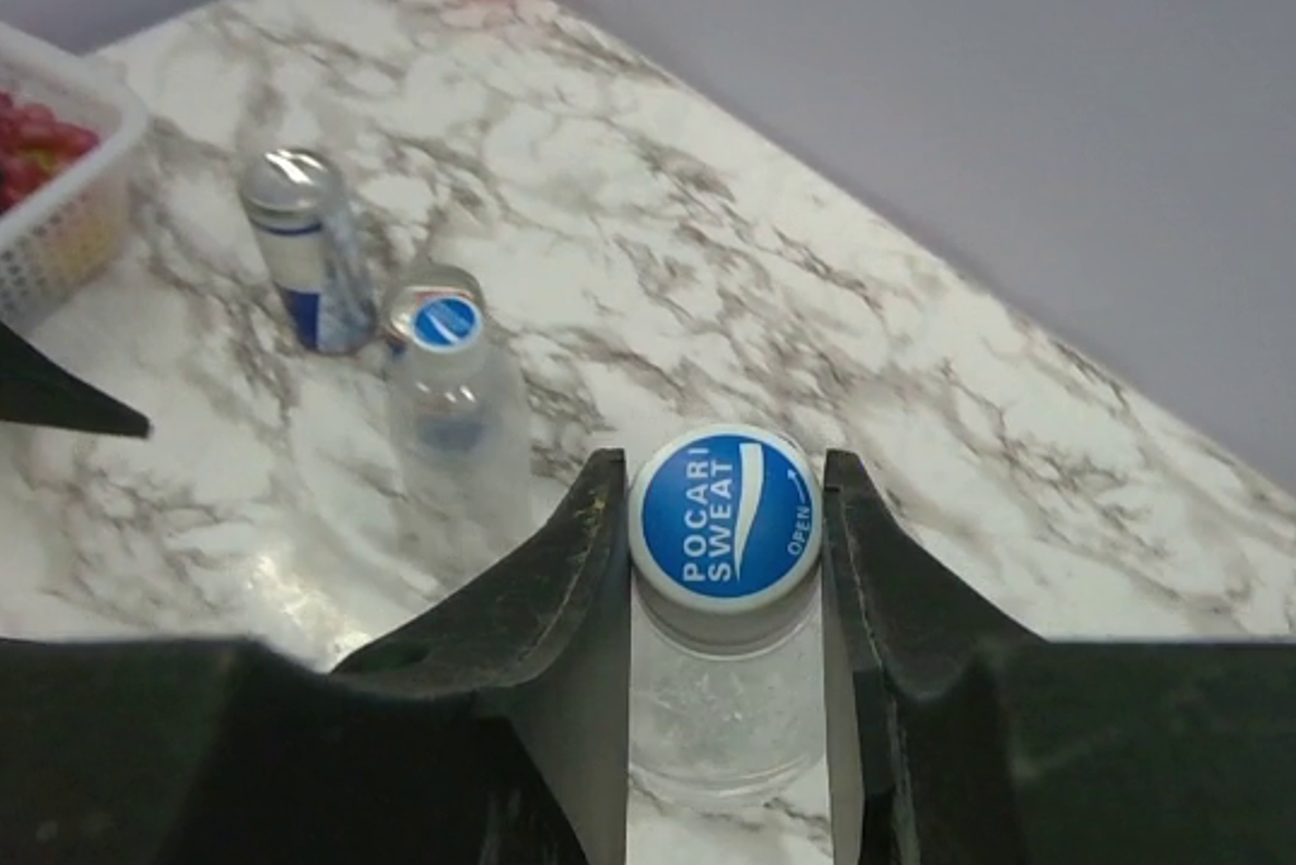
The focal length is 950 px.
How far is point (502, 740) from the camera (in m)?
0.064
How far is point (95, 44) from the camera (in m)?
0.748
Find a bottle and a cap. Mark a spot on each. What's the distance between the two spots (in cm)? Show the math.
Bottle: at (456, 386), depth: about 38.9 cm
Cap: at (723, 499), depth: about 12.9 cm
Difference across the image: about 12.4 cm
Depth difference = 38.9 - 12.9 = 26.0 cm
Straight-line distance = sqrt(difference across the image^2 + depth difference^2) = sqrt(12.4^2 + 26.0^2) = 28.8 cm
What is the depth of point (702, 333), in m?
0.659
